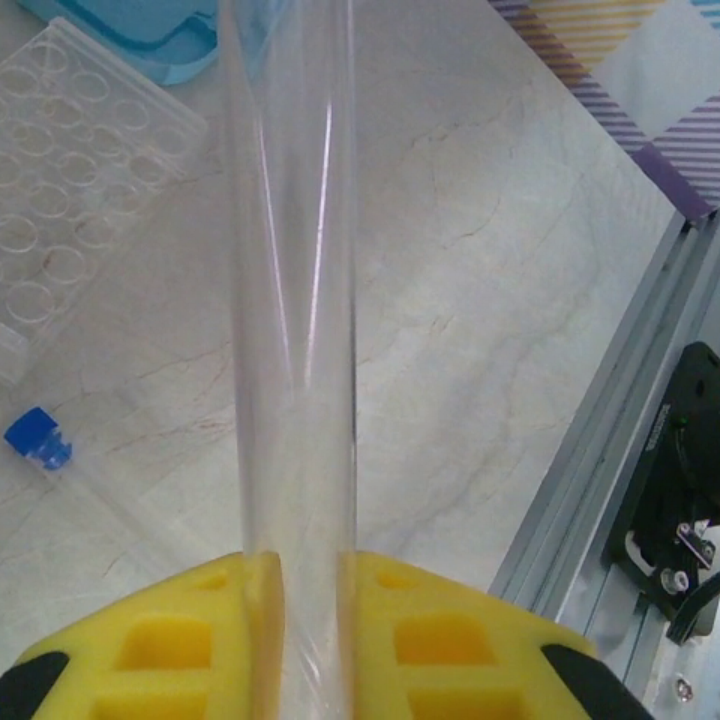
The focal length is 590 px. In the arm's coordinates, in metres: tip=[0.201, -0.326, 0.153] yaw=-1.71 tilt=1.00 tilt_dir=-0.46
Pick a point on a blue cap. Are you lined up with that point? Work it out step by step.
Blue cap: at (33, 432)
Where the gripper would land if lowered vertically: (127, 626)
Gap right in the image ≈ -0.042 m
Gap up in the image ≈ 0.060 m
Image right, in the arm's axes = (cos(yaw), sin(yaw)) = (cos(-1.71), sin(-1.71)) = (-0.139, -0.990)
Image up, in the arm's axes = (-sin(yaw), cos(yaw)) = (0.990, -0.139)
Move = gap right * image right + gap up * image up = -0.042 * (-0.139, -0.990) + 0.060 * (0.990, -0.139) = (0.065, 0.033) m
Goal = tip + move = (0.201, -0.326) + (0.065, 0.033) = (0.266, -0.293) m
Distance to move = sqrt(0.065^2 + 0.033^2) = 0.073 m
Lined up (within 0.02 m)? 0.073 >= 0.02, so no
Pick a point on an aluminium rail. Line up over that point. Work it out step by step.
Aluminium rail: at (605, 495)
Where the gripper would land if lowered vertically: (127, 626)
Gap right in the image ≈ 0.253 m
Gap up in the image ≈ 0.070 m
Image right, in the arm's axes = (cos(yaw), sin(yaw)) = (cos(-1.71), sin(-1.71)) = (-0.139, -0.990)
Image up, in the arm's axes = (-sin(yaw), cos(yaw)) = (0.990, -0.139)
Move = gap right * image right + gap up * image up = 0.253 * (-0.139, -0.990) + 0.070 * (0.990, -0.139) = (0.034, -0.260) m
Goal = tip + move = (0.201, -0.326) + (0.034, -0.260) = (0.235, -0.586) m
Distance to move = sqrt(0.034^2 + (-0.260)^2) = 0.262 m
Lined up before moving (within 0.02 m)? 0.262 >= 0.02, so no
